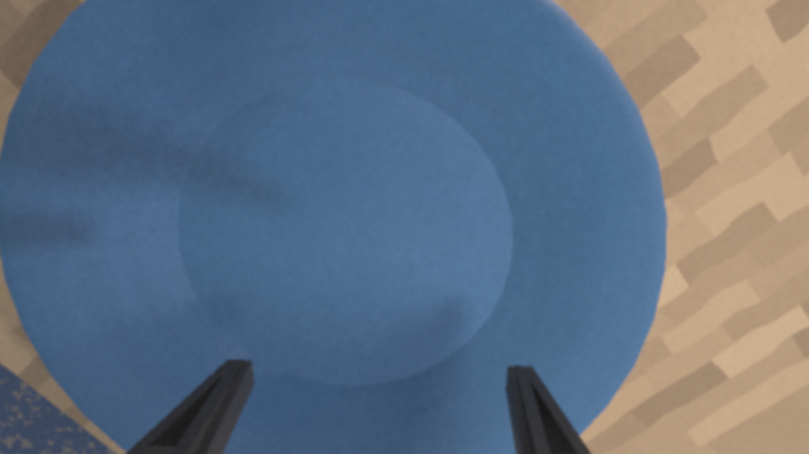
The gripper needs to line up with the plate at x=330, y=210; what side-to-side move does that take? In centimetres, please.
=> That's 1.6 cm left.
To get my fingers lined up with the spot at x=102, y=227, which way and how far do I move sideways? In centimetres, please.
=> Probably 7.1 cm left.
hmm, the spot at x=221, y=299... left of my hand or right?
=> Hmm, left.
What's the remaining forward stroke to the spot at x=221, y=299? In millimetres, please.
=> About 40 mm.
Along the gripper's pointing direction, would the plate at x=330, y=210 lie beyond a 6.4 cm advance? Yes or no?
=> No
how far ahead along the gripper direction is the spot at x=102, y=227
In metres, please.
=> 0.033 m or so.
